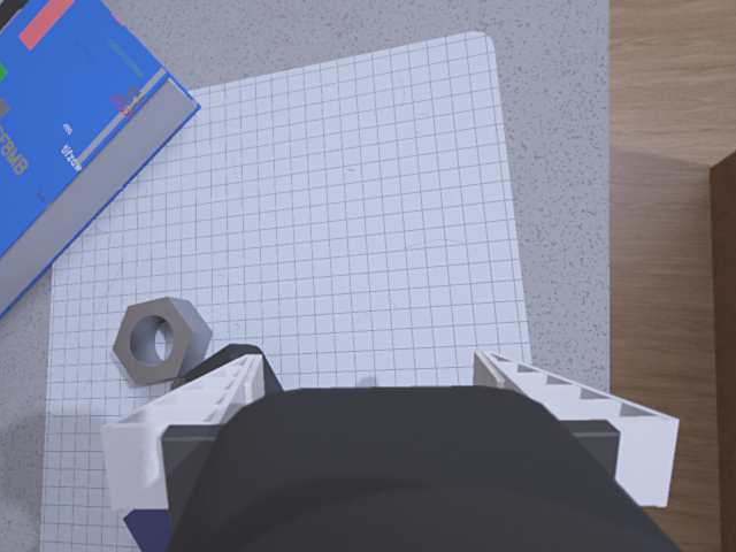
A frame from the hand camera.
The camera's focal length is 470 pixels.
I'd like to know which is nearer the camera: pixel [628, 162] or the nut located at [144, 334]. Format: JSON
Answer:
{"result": "nut located at [144, 334]"}
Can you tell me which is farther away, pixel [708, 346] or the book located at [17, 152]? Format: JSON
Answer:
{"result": "pixel [708, 346]"}
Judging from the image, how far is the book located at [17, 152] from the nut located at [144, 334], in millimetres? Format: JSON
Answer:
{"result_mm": 119}
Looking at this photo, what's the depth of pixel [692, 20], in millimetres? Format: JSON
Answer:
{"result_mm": 897}
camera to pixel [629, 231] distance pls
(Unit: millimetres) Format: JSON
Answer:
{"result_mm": 862}
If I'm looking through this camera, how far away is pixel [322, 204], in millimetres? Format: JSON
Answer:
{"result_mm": 231}
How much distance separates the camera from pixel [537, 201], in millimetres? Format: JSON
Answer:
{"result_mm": 217}
